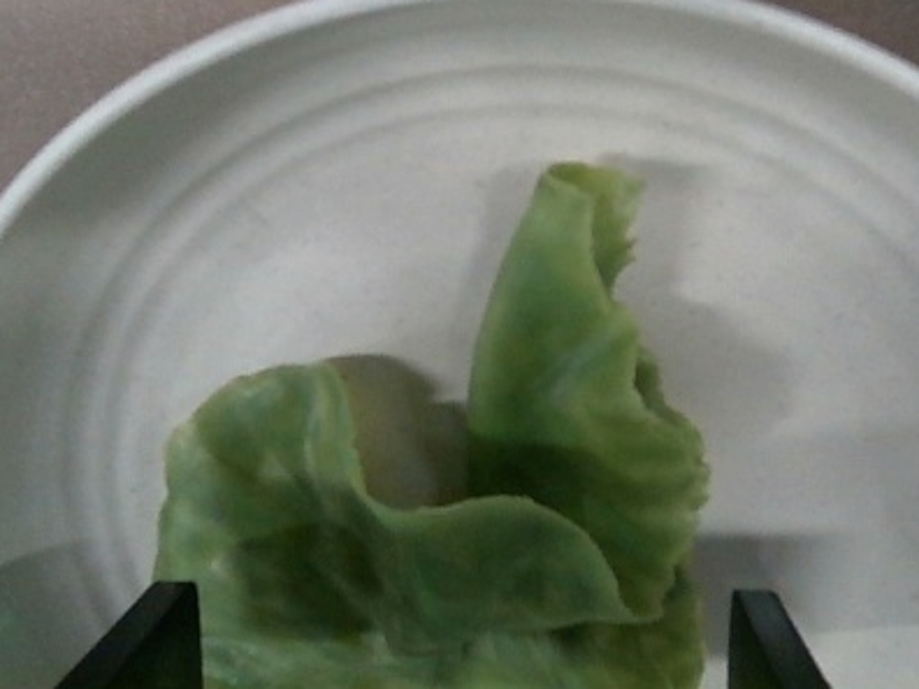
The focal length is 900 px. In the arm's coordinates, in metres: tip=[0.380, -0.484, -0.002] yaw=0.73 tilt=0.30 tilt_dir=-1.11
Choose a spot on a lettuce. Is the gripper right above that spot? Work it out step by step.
Lettuce: at (446, 632)
Spot straight below the gripper: (466, 633)
Offset right in the image ≈ -0.001 m
Offset up in the image ≈ 0.013 m
Image right, in the arm's axes = (cos(yaw), sin(yaw)) = (cos(0.73), sin(0.73)) = (0.745, 0.667)
Image up, in the arm's axes = (-sin(yaw), cos(yaw)) = (-0.667, 0.745)
Move = offset right * image right + offset up * image up = -0.001 * (0.745, 0.667) + 0.013 * (-0.667, 0.745) = (-0.009, 0.009) m
Target = tip + move = (0.380, -0.484) + (-0.009, 0.009) = (0.371, -0.475) m
Distance to move = sqrt((-0.009)^2 + 0.009^2) = 0.013 m
Lined up (within 0.02 m)? 0.013 < 0.02, so yes
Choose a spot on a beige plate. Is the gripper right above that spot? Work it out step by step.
Beige plate: at (887, 332)
Spot straight below the gripper: (466, 633)
Offset right in the image ≈ 0.065 m
Offset up in the image ≈ 0.064 m
Image right, in the arm's axes = (cos(yaw), sin(yaw)) = (cos(0.73), sin(0.73)) = (0.745, 0.667)
Image up, in the arm's axes = (-sin(yaw), cos(yaw)) = (-0.667, 0.745)
Move = offset right * image right + offset up * image up = 0.065 * (0.745, 0.667) + 0.064 * (-0.667, 0.745) = (0.006, 0.091) m
Target = tip + move = (0.380, -0.484) + (0.006, 0.091) = (0.386, -0.393) m
Distance to move = sqrt(0.006^2 + 0.091^2) = 0.091 m
Lined up (within 0.02 m)? 0.091 >= 0.02, so no
